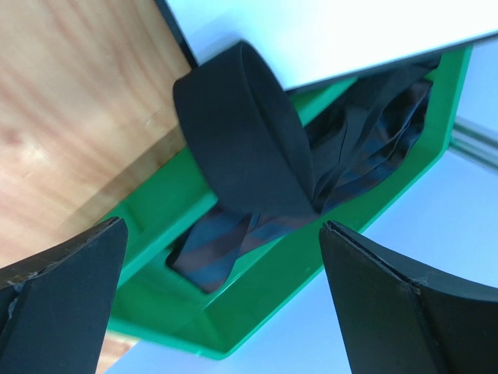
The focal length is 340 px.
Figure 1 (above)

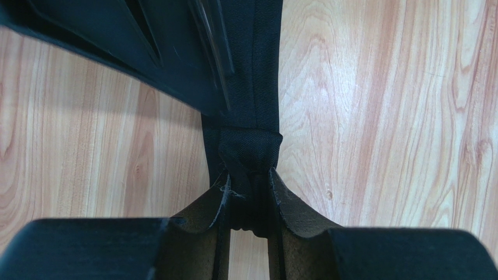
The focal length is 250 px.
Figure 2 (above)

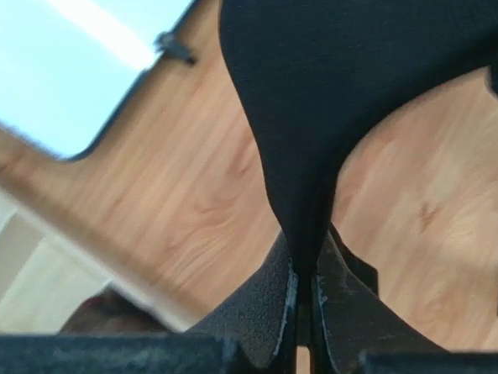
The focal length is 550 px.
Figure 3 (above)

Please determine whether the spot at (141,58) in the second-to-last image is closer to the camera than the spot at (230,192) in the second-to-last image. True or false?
true
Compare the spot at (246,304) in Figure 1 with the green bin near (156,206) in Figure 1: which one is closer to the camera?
The green bin near (156,206) in Figure 1 is closer to the camera.
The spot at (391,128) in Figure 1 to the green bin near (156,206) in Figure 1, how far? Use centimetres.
Somewhere around 26.6 cm.
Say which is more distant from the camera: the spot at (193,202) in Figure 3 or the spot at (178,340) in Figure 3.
The spot at (193,202) in Figure 3 is the more distant one.
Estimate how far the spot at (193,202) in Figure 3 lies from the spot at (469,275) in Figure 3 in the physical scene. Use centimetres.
That's roughly 23.1 cm.
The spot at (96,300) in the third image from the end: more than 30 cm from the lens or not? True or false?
false
